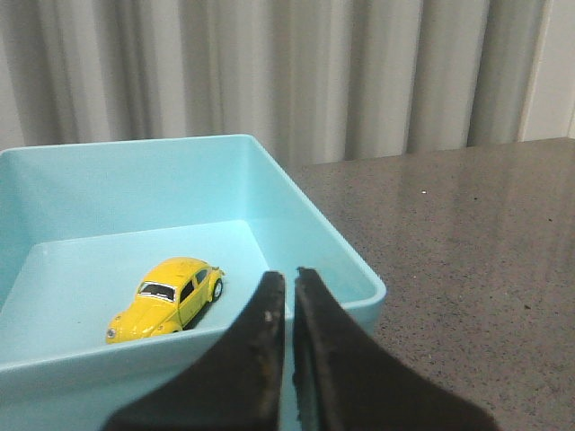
Operator: Is the point at (454, 365) more in the foreground than the point at (369, 71)?
Robot: yes
Operator: Could you estimate how far the point at (12, 34) is from the camera in cm? Leave out the unit.
Robot: 55.2
Operator: How far from the camera would you say the point at (137, 147) is in cm? Leave out the unit.
Robot: 43.9
Operator: Tell me the distance between the camera and the point at (120, 100). Give it in cm. Leave out the unit.
Robot: 61.4
Operator: How far into the scene is the point at (340, 281), counting from the camera in cm? Leave out the unit.
Robot: 25.8
Operator: From the camera, how far is the point at (218, 363) in cm? Leave out the unit.
Robot: 6.7
Operator: From the point at (369, 71), how far is the point at (454, 365) in cm? Leave out the unit.
Robot: 53.8
